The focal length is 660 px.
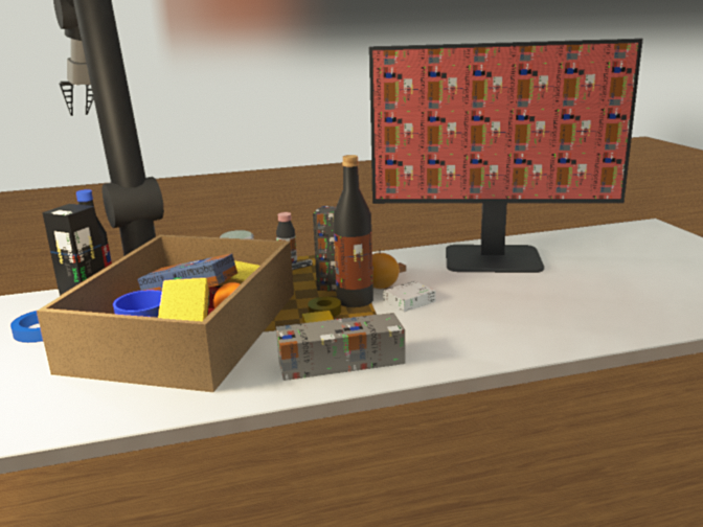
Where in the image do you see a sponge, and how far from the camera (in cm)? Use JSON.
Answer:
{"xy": [185, 299], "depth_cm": 110.4}

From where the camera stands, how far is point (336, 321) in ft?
3.69

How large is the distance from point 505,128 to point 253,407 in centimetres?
83.9

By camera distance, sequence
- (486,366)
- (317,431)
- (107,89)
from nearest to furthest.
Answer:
1. (486,366)
2. (107,89)
3. (317,431)

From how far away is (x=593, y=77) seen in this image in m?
1.39

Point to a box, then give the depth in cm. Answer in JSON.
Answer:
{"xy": [409, 296], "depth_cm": 131.3}

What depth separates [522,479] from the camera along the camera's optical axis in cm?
187.0

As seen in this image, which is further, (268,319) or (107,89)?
(107,89)

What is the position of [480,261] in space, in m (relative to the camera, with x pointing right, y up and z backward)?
(0.299, 0.004, -1.525)

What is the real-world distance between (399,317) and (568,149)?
550 millimetres

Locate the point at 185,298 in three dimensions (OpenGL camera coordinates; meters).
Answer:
(-0.279, -0.059, -1.106)

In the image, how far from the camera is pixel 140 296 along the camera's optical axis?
119.7cm

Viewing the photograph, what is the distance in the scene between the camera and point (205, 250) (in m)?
1.41

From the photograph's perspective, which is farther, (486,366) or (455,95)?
(455,95)

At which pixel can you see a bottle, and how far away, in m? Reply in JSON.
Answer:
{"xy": [353, 241], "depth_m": 1.282}

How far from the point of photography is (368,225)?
128.9 centimetres

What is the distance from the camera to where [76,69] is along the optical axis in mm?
1679

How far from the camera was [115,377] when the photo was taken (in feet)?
3.55

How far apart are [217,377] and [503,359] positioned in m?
0.48

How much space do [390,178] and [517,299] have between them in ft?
1.33
